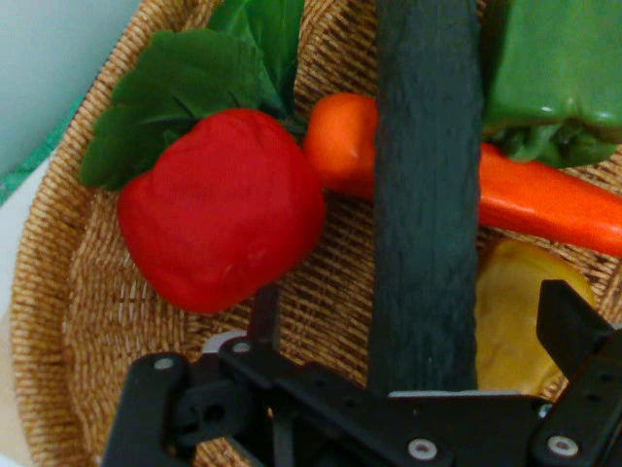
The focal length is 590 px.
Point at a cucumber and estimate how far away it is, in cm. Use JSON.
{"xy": [427, 196], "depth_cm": 19.9}
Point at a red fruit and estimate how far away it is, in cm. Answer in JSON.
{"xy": [220, 209], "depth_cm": 20.4}
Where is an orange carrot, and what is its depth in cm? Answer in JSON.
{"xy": [544, 199], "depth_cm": 24.1}
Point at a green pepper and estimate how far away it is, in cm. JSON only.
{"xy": [558, 68], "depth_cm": 21.6}
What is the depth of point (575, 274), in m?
0.227
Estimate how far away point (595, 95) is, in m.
0.215
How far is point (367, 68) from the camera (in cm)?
28.2
